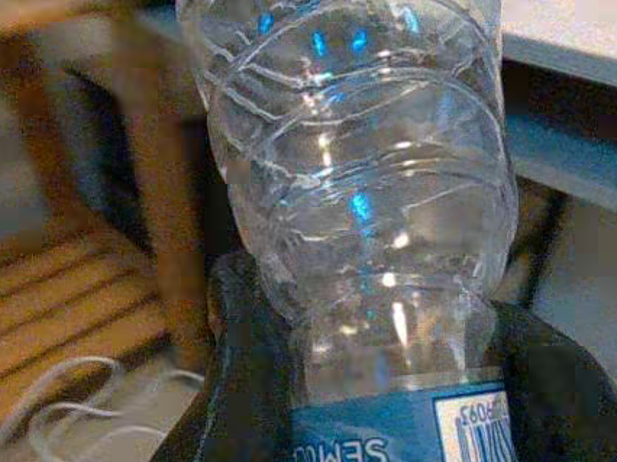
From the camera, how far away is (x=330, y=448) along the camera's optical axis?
64 millimetres

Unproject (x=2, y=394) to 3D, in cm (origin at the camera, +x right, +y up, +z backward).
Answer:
(-43.0, -23.1, -83.6)

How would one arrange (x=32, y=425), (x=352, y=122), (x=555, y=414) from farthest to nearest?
(x=32, y=425) → (x=352, y=122) → (x=555, y=414)

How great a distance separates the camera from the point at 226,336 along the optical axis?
77 millimetres

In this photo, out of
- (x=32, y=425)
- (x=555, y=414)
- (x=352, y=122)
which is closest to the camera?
(x=555, y=414)

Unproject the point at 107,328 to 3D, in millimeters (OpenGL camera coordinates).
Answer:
(-310, -151, -920)

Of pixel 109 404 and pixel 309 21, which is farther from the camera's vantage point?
pixel 109 404

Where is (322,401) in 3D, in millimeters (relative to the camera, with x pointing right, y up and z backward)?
(2, -20, -68)

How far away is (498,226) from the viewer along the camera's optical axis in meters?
0.086

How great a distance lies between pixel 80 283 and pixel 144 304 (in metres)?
0.130

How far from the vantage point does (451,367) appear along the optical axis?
0.226 feet

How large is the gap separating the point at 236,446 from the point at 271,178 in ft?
0.129

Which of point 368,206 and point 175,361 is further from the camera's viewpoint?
point 175,361

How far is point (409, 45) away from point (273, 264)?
39mm

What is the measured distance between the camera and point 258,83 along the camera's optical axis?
0.091 metres

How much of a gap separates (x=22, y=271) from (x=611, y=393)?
1099 millimetres

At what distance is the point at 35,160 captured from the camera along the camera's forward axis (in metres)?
1.072

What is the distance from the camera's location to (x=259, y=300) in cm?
8.3

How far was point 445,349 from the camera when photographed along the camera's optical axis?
70 mm

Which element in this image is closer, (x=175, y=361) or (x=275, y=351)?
(x=275, y=351)

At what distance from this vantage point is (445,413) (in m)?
0.064
